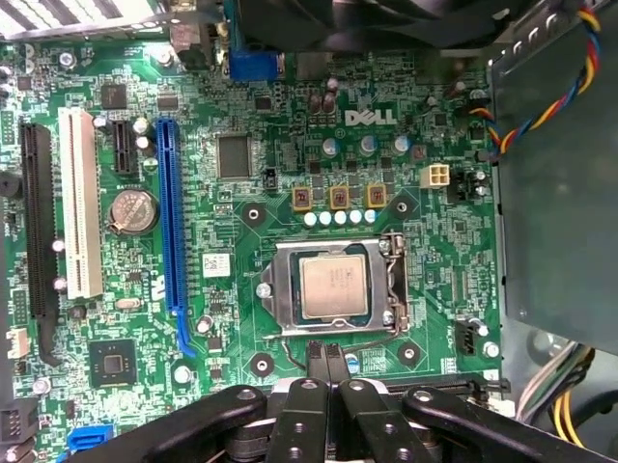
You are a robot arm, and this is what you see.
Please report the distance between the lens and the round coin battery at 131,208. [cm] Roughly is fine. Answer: Approximately 18 cm.
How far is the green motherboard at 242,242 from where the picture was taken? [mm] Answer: Close to 190 mm.
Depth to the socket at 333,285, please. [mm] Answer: The depth is 187 mm.
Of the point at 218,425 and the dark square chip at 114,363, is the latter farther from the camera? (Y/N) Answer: Y
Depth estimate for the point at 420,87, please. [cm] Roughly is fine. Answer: I'd estimate 20 cm.
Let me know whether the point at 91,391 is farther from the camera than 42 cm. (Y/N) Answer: N
